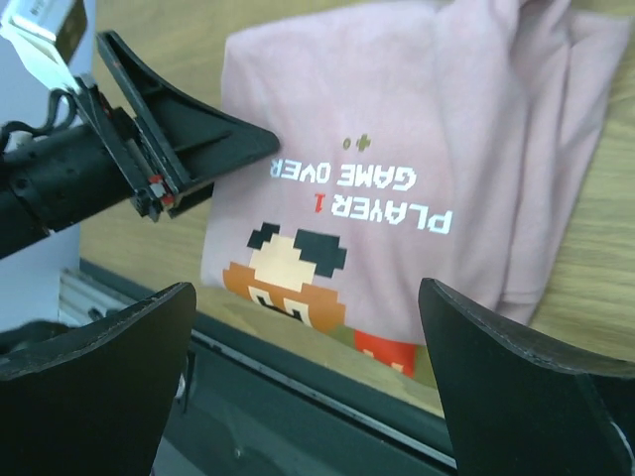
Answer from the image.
* **the pink fabric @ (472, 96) side-to-side offset from the gripper axis:** right by 9cm
* **fingertips to the pink fabric along approach axis:** 11cm
